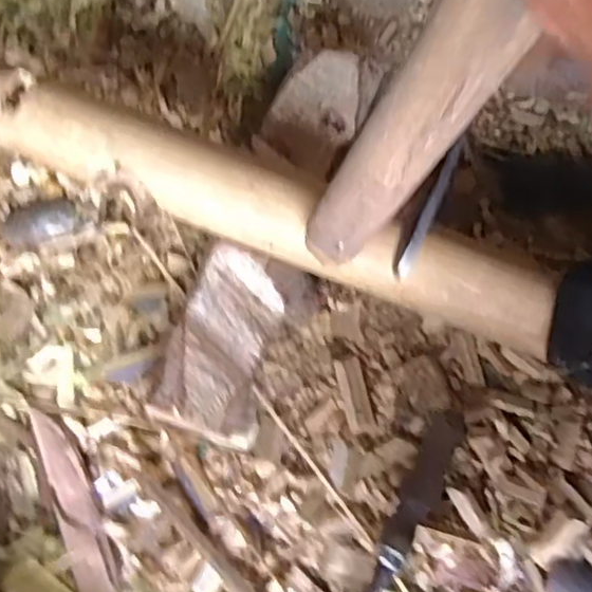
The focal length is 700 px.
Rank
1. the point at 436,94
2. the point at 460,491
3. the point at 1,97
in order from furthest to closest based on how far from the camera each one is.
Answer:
the point at 460,491
the point at 1,97
the point at 436,94

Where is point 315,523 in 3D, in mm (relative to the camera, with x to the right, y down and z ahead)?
(12, 165, 543)

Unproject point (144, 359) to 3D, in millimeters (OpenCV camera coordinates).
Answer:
(-122, 49, 553)

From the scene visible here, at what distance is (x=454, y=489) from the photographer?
55.3cm

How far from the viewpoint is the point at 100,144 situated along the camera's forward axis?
18.48 inches

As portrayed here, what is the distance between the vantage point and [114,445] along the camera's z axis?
0.544 meters

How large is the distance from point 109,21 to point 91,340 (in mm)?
291

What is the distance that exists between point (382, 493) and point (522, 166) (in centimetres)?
28.9

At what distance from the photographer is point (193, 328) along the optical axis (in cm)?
51.2

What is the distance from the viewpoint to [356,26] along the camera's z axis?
2.051 feet

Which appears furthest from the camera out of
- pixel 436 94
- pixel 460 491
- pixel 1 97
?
pixel 460 491

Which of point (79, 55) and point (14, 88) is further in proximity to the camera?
point (79, 55)

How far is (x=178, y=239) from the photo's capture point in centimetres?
57.1

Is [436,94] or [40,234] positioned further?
[40,234]

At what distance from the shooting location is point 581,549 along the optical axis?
0.554m

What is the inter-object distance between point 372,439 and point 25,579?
272mm

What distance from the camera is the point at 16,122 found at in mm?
472

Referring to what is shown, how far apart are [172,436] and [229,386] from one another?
0.240ft

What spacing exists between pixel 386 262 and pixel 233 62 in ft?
0.817

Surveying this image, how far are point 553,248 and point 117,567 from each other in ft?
1.370

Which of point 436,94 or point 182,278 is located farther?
point 182,278

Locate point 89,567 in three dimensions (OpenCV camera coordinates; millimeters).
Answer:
(-151, 193, 518)

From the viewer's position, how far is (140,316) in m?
0.561
